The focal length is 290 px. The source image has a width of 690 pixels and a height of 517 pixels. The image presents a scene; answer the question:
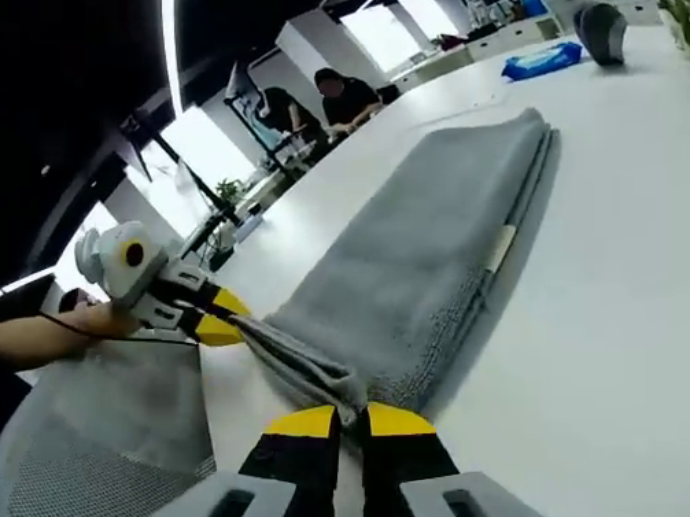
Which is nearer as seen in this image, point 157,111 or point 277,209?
point 277,209

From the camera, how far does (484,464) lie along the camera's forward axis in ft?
0.28

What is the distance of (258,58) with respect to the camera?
426.0cm

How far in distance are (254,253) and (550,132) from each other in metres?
0.58

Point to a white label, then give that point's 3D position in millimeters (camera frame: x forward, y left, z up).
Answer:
[500, 247], at (165, -97, 8)

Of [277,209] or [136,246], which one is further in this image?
[277,209]

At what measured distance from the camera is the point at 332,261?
0.892ft

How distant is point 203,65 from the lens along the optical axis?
327.5 cm

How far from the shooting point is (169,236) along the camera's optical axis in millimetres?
4077

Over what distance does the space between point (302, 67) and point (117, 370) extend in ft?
17.13

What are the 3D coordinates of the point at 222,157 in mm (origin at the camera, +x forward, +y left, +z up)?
(4365, 2029, 1726)

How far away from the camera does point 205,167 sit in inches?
167.32

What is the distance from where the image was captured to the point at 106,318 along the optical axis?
26.2 centimetres

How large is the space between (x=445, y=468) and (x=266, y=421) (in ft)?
0.54

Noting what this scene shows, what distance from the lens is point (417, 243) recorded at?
0.21 metres

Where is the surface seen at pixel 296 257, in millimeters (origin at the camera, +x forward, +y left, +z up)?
(401, 67, 2)

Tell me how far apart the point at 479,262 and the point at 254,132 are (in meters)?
2.17

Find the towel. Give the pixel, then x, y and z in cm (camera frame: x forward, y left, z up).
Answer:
(436, 265), at (17.8, -5.8, -0.4)

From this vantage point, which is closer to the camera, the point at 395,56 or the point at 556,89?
the point at 556,89
